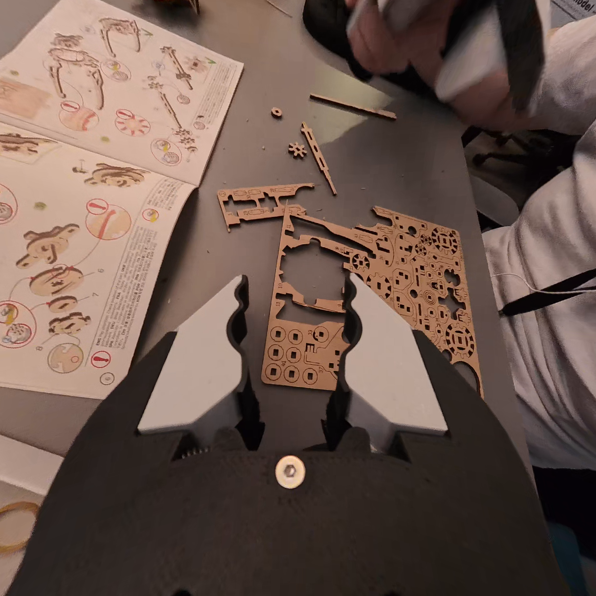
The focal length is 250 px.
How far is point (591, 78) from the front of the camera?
0.882 ft

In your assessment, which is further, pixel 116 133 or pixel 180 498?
pixel 116 133

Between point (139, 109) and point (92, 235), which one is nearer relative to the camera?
point (92, 235)

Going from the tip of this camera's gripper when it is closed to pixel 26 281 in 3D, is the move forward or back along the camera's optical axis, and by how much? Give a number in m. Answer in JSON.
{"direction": "back", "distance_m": 0.025}

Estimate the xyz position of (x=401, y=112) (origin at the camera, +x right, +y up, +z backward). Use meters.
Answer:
(0.124, 0.221, -0.299)

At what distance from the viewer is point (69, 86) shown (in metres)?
0.177

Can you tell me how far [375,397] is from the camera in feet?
0.224

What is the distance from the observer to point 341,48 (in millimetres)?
291

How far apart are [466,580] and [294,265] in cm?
16.9

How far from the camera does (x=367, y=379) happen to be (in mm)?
73

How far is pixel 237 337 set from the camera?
104 millimetres

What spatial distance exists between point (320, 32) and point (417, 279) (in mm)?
305

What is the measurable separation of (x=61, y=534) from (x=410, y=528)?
62 mm

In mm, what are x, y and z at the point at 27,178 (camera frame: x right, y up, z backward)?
(-147, 65, -136)

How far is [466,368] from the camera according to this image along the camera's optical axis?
208 millimetres

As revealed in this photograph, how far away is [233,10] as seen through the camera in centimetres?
26.3

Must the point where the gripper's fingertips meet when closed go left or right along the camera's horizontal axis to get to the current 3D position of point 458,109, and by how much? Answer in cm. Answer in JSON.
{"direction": "right", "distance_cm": 21.7}

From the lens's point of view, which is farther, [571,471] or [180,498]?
[571,471]

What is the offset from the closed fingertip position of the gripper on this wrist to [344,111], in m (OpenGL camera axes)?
(0.050, 0.185, -0.114)

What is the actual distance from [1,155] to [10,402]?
0.130 meters

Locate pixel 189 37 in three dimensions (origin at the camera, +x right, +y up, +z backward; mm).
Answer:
(-100, 240, -231)

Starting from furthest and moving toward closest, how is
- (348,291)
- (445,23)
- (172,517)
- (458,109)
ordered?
1. (458,109)
2. (445,23)
3. (348,291)
4. (172,517)

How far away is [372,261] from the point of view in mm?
208

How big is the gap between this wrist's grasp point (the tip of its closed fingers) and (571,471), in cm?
58.0

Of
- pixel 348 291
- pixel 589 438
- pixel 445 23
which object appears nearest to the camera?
pixel 348 291

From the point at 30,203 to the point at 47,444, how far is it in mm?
123

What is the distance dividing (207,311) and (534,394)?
37.0 centimetres
